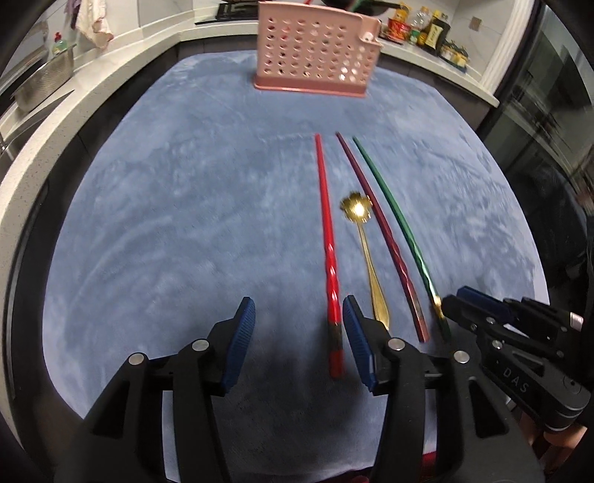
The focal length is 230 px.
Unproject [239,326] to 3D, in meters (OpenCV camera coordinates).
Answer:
(-0.025, 0.036, 0.090)

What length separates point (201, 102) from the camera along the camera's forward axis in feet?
0.853

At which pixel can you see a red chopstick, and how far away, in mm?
[327, 242], 181 mm

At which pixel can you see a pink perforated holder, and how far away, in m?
[316,51], 0.236 m

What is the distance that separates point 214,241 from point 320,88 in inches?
11.20

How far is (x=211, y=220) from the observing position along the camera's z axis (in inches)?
7.02

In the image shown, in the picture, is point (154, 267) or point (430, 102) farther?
point (430, 102)

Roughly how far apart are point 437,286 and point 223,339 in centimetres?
18.2

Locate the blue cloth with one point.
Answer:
(185, 222)

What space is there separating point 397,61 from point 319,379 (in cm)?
90.2

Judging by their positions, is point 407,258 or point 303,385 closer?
point 303,385

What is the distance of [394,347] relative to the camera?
0.072m

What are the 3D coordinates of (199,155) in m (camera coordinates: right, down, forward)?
(-0.102, -0.089, 0.211)

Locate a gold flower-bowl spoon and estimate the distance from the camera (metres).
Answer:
[366,245], 0.187 metres

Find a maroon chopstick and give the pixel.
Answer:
[388, 234]

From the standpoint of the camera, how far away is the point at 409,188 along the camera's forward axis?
0.227 meters

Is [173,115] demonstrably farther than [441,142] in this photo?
No

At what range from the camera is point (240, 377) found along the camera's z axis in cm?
12.9

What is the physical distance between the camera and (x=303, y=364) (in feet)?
0.454

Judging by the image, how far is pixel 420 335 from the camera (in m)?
0.152

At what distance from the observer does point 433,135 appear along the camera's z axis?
11.73 inches

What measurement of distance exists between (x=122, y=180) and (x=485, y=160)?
57.5 cm
